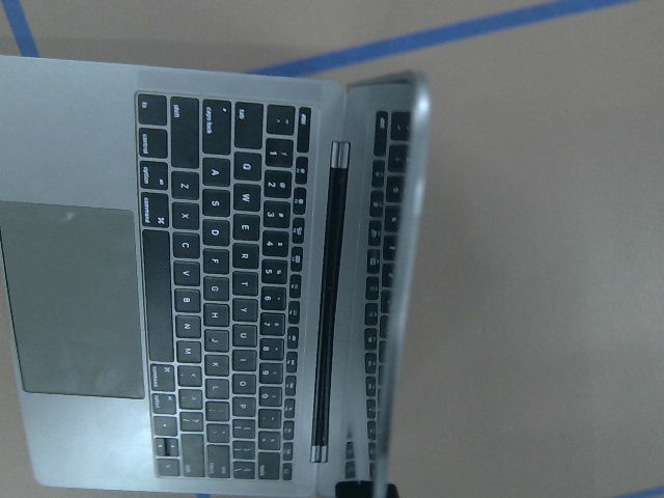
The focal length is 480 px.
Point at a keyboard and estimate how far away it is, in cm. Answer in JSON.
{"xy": [224, 163], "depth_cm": 26.0}
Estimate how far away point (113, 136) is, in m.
0.256
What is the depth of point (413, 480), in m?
0.410
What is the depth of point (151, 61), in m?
0.292
